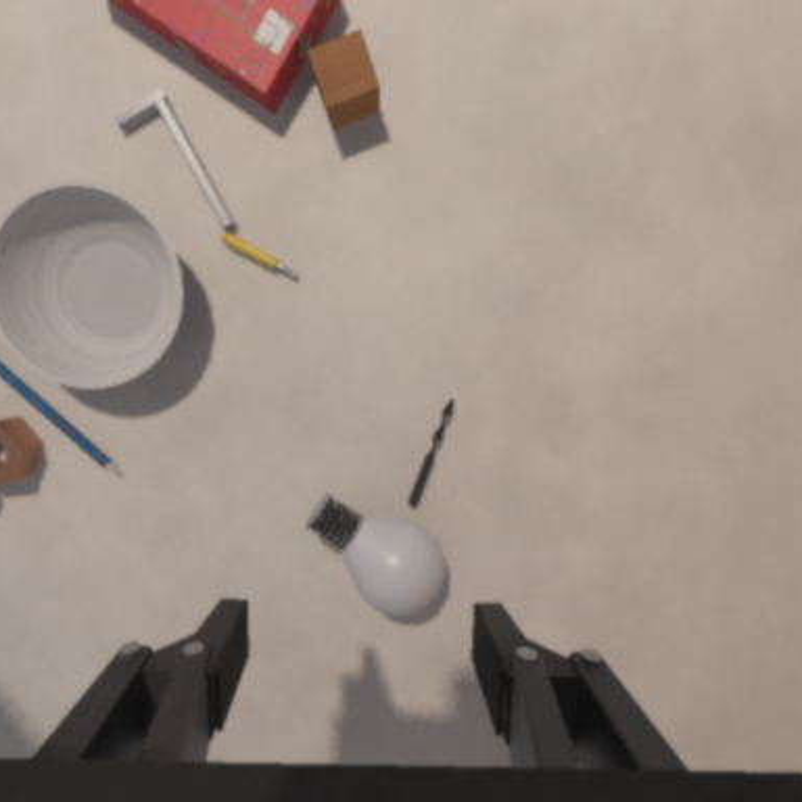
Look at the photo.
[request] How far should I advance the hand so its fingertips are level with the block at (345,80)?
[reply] 5.3 in
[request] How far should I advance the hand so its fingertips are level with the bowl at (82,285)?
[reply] 6.5 in
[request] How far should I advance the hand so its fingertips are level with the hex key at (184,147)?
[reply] 6.2 in
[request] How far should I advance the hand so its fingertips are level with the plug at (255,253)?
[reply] 6.2 in
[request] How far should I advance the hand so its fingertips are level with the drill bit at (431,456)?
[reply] 6.3 in
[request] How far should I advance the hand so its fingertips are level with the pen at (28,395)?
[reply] 6.4 in
